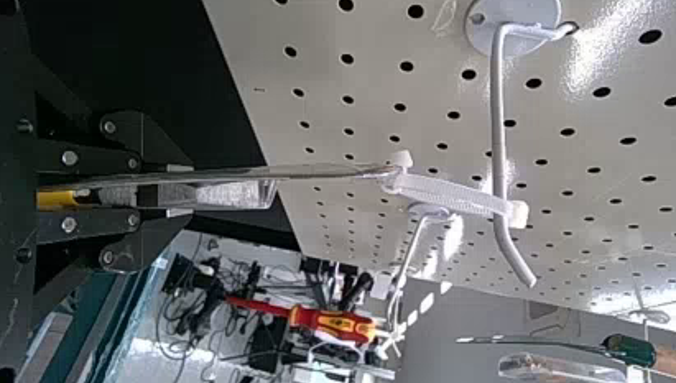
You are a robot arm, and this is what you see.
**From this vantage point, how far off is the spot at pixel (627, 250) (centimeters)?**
28.4 cm

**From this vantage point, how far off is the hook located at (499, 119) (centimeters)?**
11.8 cm

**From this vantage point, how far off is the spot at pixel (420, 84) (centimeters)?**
17.9 cm

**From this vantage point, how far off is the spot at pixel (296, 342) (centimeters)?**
389.5 cm

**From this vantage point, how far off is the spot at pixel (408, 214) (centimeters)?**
31.2 cm

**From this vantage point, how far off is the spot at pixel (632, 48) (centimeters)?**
13.9 cm

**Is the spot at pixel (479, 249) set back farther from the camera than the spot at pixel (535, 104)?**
Yes

